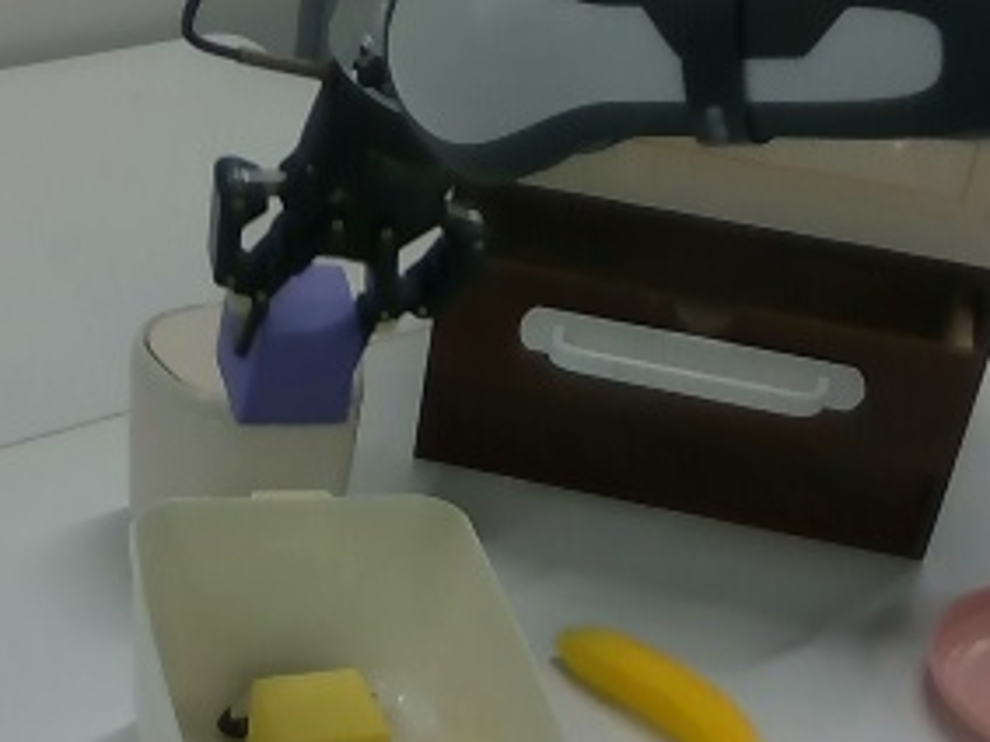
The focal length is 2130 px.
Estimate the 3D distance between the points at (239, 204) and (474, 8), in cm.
24.8
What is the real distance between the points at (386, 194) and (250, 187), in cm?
6.9
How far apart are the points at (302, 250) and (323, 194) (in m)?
0.031
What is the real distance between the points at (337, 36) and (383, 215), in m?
0.101
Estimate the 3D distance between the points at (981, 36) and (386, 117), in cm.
32.5
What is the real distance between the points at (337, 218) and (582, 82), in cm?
25.7
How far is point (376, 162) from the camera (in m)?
0.951
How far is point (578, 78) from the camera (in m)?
0.748
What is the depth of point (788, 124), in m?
0.712
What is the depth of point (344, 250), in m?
1.019
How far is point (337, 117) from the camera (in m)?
0.950
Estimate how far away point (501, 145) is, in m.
0.780
